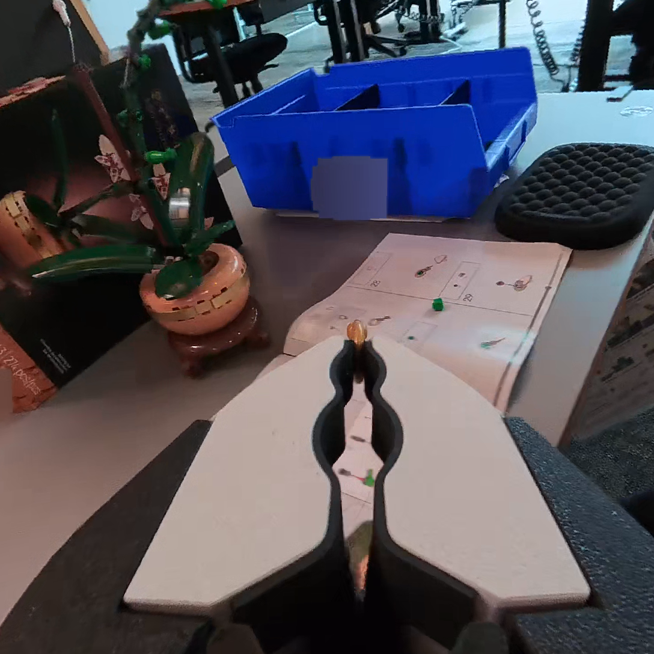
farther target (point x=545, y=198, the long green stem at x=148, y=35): point x=545, y=198
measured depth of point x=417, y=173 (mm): 463
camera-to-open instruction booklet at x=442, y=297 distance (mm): 395
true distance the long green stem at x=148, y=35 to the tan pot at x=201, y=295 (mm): 165
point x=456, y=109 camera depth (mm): 405
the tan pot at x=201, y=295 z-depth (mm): 348
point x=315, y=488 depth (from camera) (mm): 78
